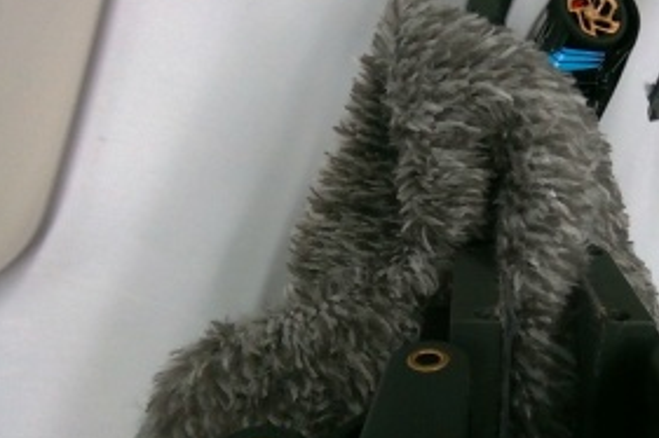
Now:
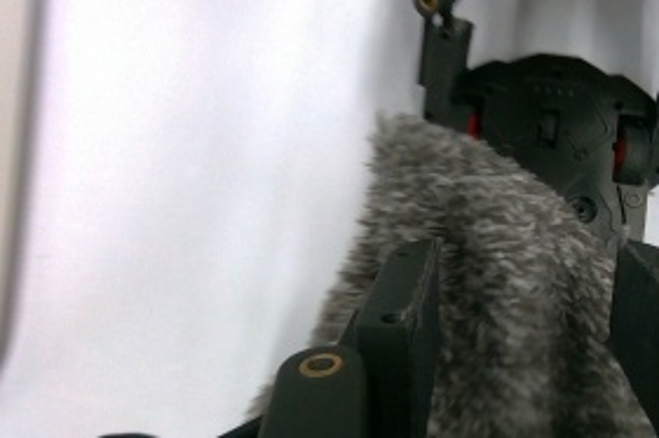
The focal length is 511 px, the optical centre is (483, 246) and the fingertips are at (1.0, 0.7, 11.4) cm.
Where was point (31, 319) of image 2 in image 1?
[77, 199]
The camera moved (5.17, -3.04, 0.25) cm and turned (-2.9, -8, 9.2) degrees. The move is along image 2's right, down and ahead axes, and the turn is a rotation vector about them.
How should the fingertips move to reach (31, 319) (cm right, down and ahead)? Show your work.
Same point in image 1: (77, 199)
Lens distortion: small
Corrected for the turn = (77, 199) rotated by (2.9, 8, -9.2) degrees = (177, 233)
Shift in x = 177 - 31 = 146 px
Pixels from centre = 177 - 483 = -306 px
Depth = (focal length * move right - pixels from centre * move ahead) / shift = (511 * 5.17 - (-306) * 0.25) / 146 = (2641.87 - (-76.5)) / 146 = 2718.37 / 146 = 18.6 cm
Right of the camera ~ -16.6 cm
Down from the camera ~ 2.7 cm
Offset = (right, down, depth) - fingertips = (-16.6, 2.7, 18.6) - (1.0, 0.7, 11.4) = (-17.6, 2.0, 7.2) cm
Between the fingers? no
